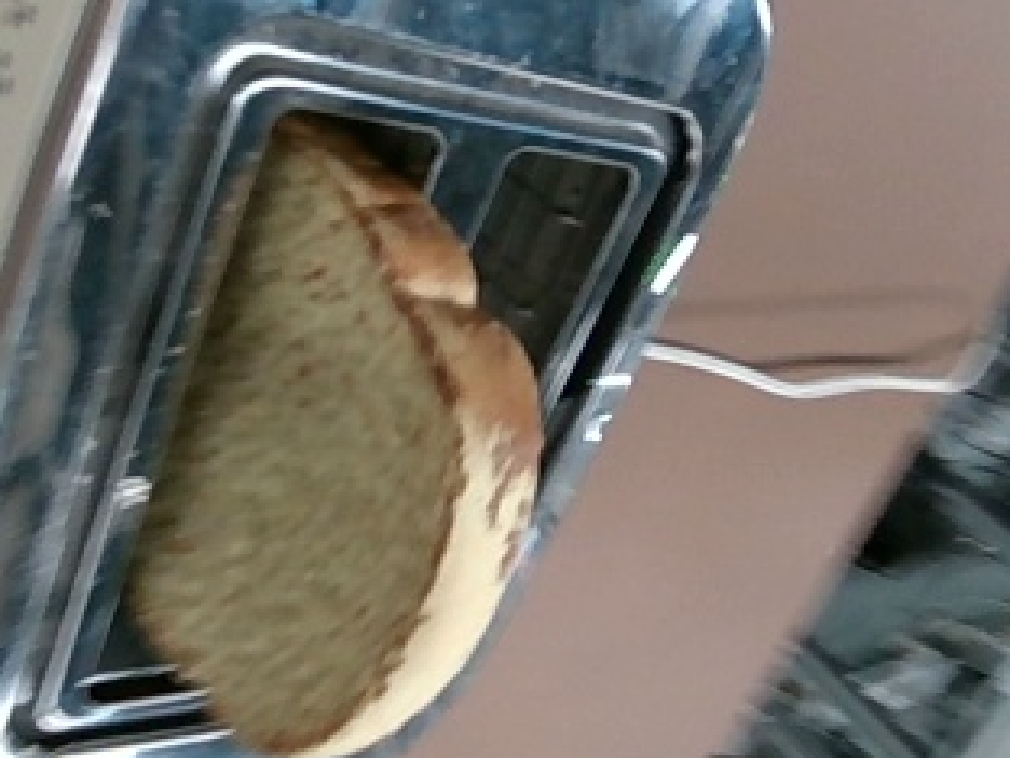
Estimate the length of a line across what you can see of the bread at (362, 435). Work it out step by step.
True size ~ 10.4 cm
Opposite edges: (257, 752), (437, 211)
Size in the image = sqrt((437 - 257)**2 + (752 - 211)**2) = 570 px
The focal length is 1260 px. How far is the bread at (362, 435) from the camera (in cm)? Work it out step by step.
Depth = focal length * true size / size in the image = 1260 * 10.4 / 570 = 23.0 cm
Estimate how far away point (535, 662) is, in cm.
70.6
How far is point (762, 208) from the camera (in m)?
0.590
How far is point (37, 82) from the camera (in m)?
0.197
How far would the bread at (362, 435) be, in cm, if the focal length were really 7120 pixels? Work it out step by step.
Depth = focal length * true size / size in the image = 7120 * 10.4 / 570 = 129.9 cm
